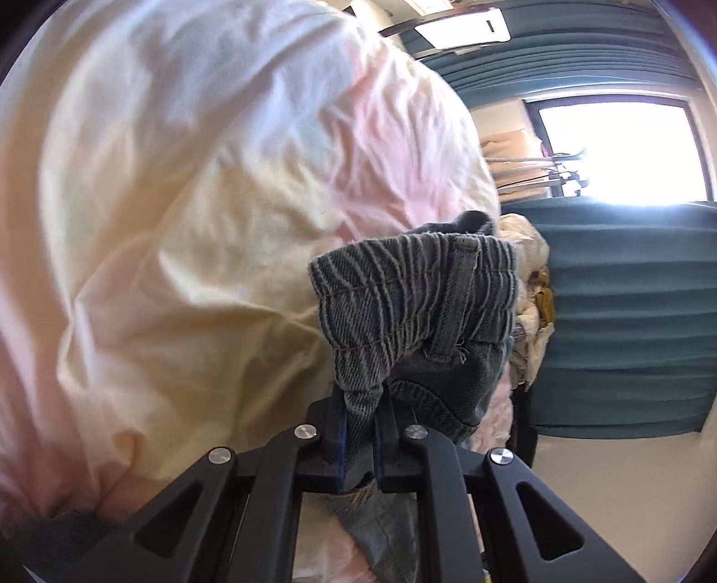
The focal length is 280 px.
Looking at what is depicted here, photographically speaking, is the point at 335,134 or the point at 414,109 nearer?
the point at 335,134

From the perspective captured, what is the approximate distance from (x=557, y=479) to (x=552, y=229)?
1.637m

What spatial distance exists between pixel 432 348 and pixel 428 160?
34.3cm

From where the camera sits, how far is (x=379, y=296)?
9.1 centimetres

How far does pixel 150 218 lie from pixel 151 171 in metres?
0.029

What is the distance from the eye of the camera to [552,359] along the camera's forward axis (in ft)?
4.885

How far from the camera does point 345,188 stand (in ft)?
0.770

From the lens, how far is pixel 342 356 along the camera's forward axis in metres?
0.092

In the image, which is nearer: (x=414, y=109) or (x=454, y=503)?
(x=454, y=503)

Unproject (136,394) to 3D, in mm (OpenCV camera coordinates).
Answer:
(-114, 51, 102)

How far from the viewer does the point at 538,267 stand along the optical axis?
123.2 cm

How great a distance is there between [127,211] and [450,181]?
1.505 ft

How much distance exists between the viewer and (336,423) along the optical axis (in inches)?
3.24

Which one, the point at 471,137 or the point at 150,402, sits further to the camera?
the point at 471,137

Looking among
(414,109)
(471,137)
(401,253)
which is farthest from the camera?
(471,137)

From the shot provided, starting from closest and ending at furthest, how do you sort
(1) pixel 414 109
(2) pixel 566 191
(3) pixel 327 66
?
(3) pixel 327 66
(1) pixel 414 109
(2) pixel 566 191

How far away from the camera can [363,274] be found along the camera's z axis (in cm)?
9.0

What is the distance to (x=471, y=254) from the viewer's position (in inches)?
3.77

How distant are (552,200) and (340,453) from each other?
65.82 inches

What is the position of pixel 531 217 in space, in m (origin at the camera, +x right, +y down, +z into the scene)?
(0.981, -0.434, 1.338)

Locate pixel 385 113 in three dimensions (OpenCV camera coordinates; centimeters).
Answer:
(3.1, -20.5, 27.3)

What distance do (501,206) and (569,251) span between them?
487mm

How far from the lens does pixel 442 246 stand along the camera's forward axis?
97 mm
